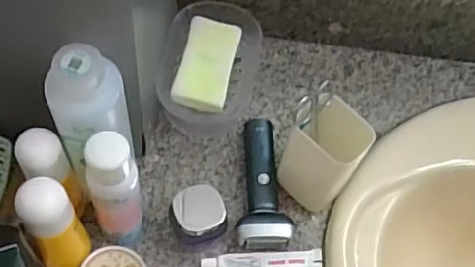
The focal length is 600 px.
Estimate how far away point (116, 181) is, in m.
0.533
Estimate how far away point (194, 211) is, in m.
0.578
